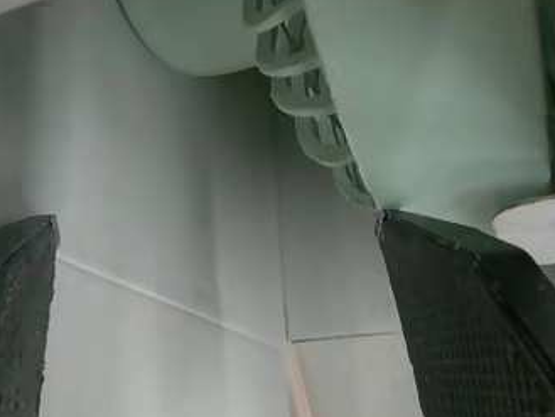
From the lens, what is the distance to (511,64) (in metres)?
0.076

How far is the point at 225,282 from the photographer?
0.613ft

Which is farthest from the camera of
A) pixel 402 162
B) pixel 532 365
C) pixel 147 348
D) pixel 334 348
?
pixel 334 348

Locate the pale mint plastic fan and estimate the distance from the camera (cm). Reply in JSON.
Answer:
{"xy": [437, 44], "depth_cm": 7.5}

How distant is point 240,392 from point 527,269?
4.81 inches

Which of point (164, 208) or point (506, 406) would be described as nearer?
point (506, 406)

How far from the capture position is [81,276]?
119 millimetres

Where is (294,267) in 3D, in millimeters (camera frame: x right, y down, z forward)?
(5, 21, 239)

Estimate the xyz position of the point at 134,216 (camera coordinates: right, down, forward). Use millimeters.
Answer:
(-31, 2, 140)

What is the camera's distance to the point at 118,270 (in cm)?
13.1

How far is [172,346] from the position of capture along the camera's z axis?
15.0 cm

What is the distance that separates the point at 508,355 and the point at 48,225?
2.40 inches

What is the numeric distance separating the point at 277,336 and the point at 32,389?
0.497 ft

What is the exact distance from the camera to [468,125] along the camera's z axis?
85mm

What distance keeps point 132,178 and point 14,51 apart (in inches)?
1.58

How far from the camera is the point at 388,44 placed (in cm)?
7.6

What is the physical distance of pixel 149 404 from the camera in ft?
0.447

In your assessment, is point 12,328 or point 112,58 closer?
point 12,328
